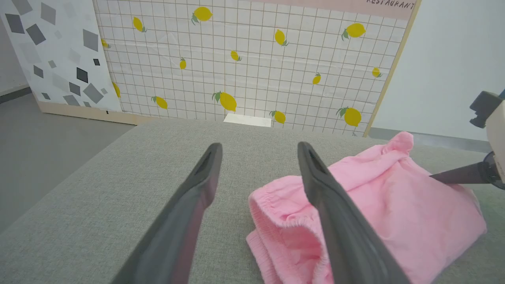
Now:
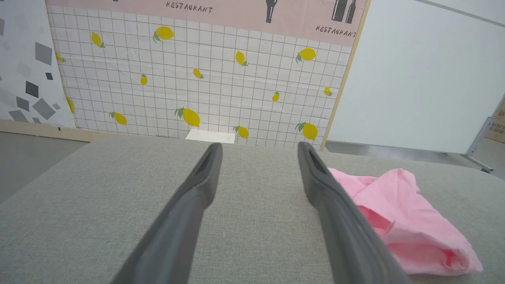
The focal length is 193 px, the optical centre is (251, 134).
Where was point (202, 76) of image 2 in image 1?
[239, 59]
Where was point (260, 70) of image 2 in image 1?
[300, 50]
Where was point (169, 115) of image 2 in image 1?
[206, 99]
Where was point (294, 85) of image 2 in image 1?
[338, 65]
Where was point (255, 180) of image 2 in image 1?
hidden
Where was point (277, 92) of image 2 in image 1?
[318, 74]
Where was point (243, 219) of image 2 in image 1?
hidden
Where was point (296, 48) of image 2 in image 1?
[343, 23]
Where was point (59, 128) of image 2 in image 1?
[107, 112]
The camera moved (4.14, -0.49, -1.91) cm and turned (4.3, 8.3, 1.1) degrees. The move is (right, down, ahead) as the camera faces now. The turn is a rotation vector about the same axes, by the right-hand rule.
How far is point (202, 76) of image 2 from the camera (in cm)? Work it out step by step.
Match in image 1: (239, 59)
Lens distortion: small
Without the rotation = (239, 59) rotated by (-4.3, -8.3, -1.1) degrees = (210, 74)
Disparity in x = 210 - 202 = 8 px, too small to triangulate
Estimated depth ≈ 85.0 cm
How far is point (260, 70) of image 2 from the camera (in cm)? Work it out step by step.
Match in image 1: (300, 50)
Lens distortion: small
Without the rotation = (300, 50) rotated by (-4.3, -8.3, -1.1) degrees = (269, 68)
Disparity in x = 269 - 260 = 9 px, too small to triangulate
Estimated depth ≈ 84.3 cm
